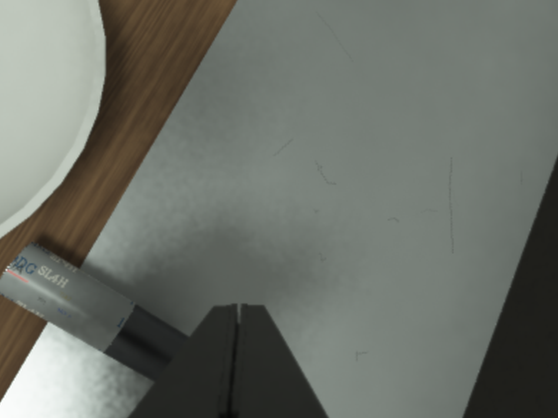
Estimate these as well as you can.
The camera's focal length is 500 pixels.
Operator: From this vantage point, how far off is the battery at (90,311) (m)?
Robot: Approximately 0.179 m.
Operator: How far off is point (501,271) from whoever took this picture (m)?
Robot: Approximately 0.269 m.
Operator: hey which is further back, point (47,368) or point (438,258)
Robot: Point (438,258).
